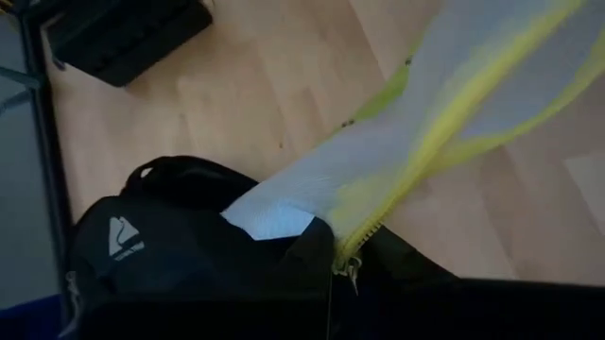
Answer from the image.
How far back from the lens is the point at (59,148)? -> 46.6 cm
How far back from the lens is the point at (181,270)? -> 26.0 cm
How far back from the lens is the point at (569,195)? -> 30.8 cm
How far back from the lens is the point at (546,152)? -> 31.8 cm
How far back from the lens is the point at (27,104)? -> 48.9 cm
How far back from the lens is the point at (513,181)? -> 32.1 cm
